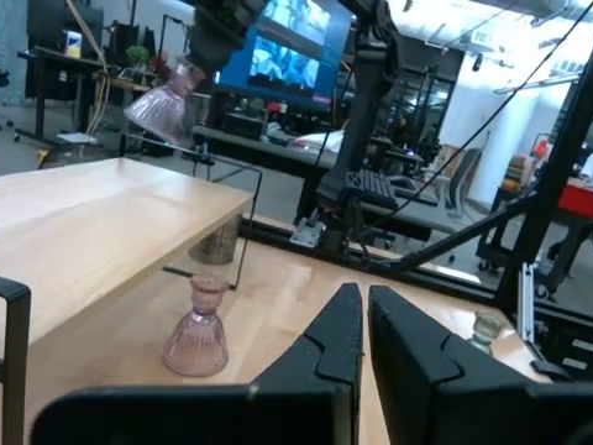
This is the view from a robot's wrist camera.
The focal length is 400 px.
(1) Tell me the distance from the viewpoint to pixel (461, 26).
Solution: 432.1 centimeters
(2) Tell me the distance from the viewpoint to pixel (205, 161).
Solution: 119.4 centimeters
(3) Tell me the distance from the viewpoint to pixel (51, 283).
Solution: 24.0 centimeters
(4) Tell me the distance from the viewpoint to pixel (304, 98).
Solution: 144.8 centimeters
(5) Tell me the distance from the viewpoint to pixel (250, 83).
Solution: 120.1 centimeters
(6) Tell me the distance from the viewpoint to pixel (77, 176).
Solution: 44.6 centimeters
